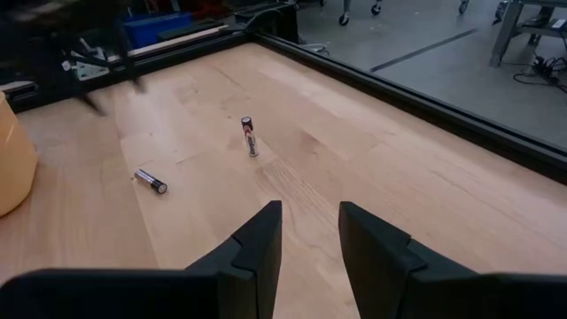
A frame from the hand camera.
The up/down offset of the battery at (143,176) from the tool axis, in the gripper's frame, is 6.1 cm down.
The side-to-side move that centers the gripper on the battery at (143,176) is 15.2 cm to the left.
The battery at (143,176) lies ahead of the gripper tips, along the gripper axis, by 16.4 cm.
